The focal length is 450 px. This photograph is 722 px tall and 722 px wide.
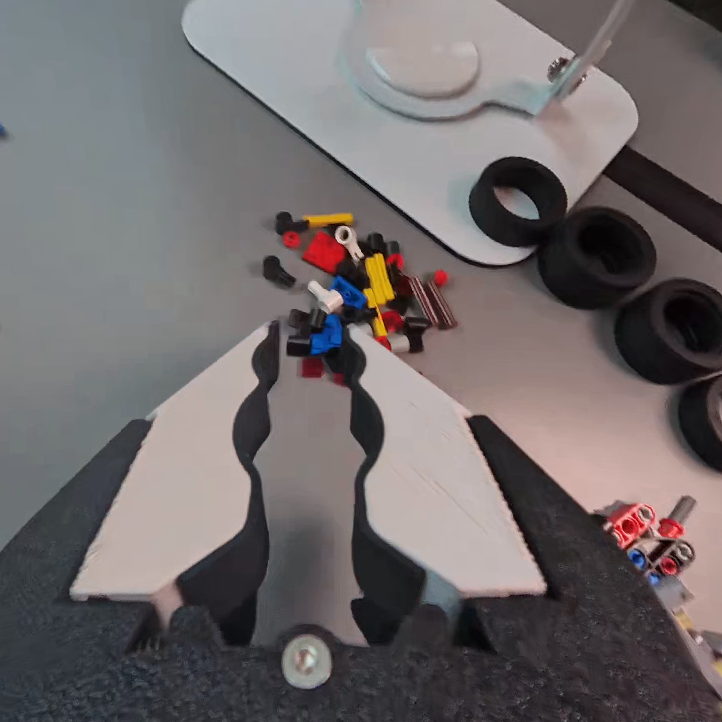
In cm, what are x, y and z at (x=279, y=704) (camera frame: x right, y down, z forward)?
(-0.9, 3.7, 4.6)

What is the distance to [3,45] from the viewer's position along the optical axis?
0.680 feet

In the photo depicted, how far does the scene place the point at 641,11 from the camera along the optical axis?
329 millimetres

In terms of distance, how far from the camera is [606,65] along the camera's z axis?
0.300 metres

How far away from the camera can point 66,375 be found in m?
0.159

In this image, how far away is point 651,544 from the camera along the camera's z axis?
6.45 inches

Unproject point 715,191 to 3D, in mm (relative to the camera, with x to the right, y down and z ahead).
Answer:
(191, -92, 276)

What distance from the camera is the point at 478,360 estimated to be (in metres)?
0.203

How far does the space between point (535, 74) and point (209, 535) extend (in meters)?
0.304

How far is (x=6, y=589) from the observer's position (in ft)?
0.184

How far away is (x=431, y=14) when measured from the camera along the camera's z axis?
26.4 cm

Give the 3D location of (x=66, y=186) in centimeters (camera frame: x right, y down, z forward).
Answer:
(-13.3, -7.7, 18.8)

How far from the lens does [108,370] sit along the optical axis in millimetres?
164
